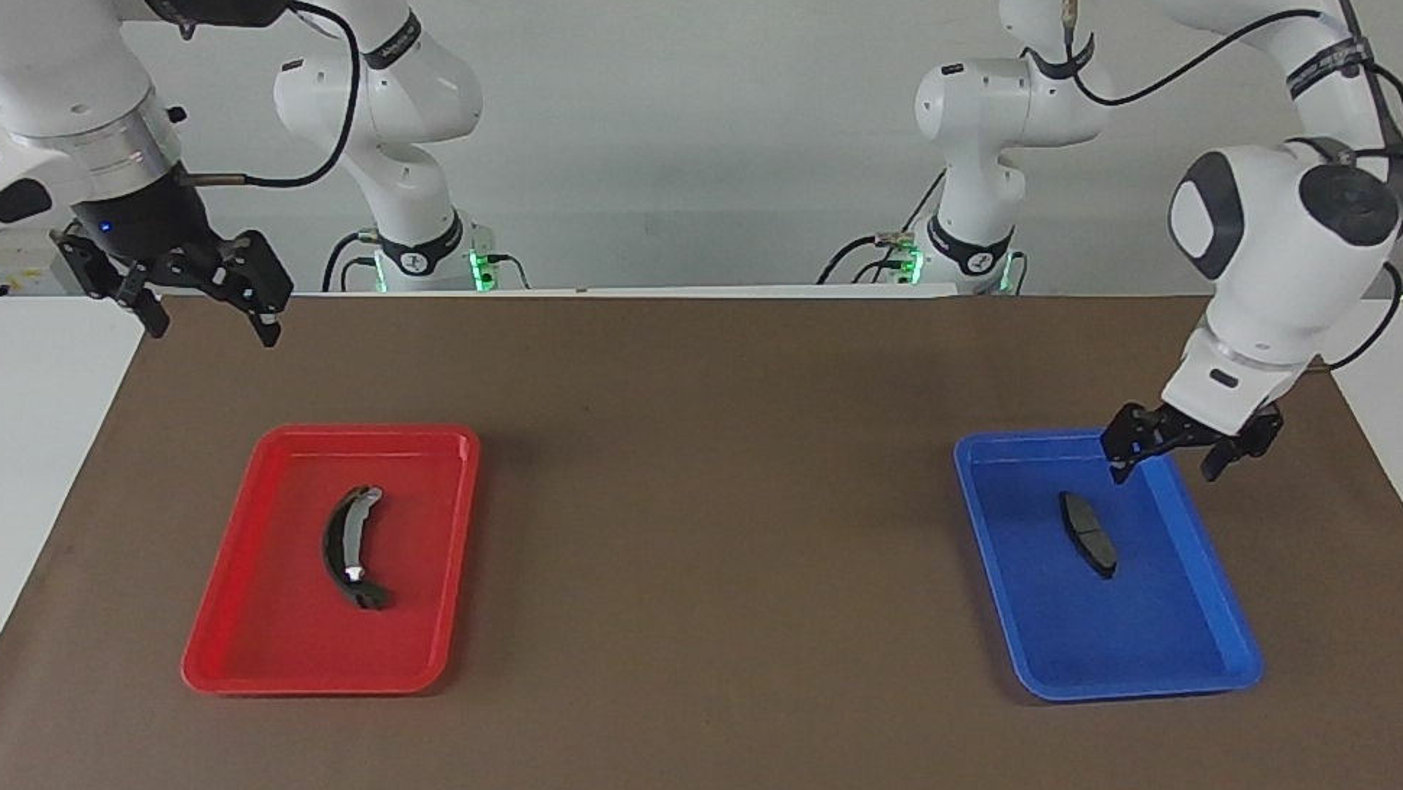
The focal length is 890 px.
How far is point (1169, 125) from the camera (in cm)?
177.1
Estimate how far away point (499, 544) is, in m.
1.011
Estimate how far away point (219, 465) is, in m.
1.060
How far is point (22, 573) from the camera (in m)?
0.974
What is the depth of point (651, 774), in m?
0.863
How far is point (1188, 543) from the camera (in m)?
1.014
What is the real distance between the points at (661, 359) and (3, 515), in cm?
78.9
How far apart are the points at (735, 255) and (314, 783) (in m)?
1.468
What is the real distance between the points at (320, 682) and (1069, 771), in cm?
74.8
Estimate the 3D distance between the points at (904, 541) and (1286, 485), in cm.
48.4
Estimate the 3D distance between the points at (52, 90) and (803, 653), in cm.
76.6
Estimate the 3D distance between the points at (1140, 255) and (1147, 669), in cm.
142.4
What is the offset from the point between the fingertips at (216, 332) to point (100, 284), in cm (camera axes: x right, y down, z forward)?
-5.8, -2.8, -5.2
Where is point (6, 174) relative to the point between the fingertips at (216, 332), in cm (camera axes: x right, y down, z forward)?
-1.4, -6.2, -19.9
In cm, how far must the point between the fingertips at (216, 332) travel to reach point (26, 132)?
22.0
